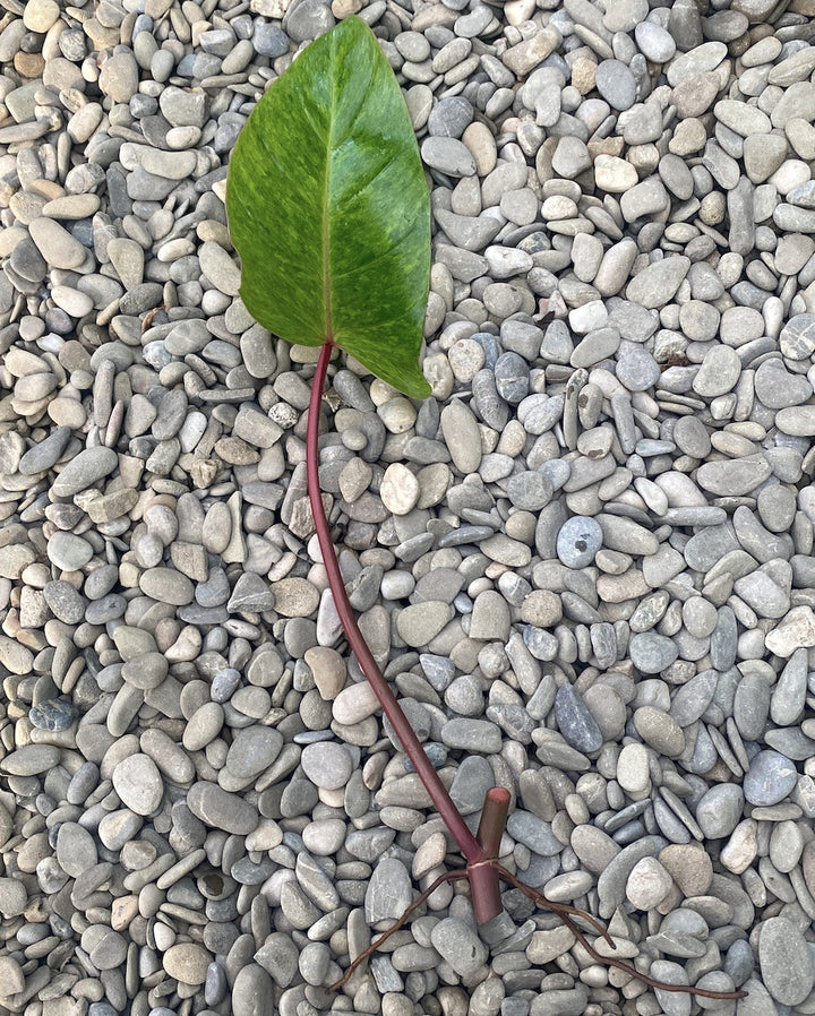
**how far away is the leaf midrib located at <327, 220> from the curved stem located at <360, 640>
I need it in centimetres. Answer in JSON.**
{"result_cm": 20.0}

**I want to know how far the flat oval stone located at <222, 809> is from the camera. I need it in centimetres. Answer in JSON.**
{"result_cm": 60.1}

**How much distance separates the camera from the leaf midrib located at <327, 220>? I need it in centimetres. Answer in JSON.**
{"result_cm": 62.5}

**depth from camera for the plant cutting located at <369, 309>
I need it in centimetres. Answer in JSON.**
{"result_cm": 63.3}

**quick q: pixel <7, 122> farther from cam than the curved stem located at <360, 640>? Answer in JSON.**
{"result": true}

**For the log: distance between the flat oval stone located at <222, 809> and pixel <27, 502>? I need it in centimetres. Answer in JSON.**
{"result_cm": 18.2}

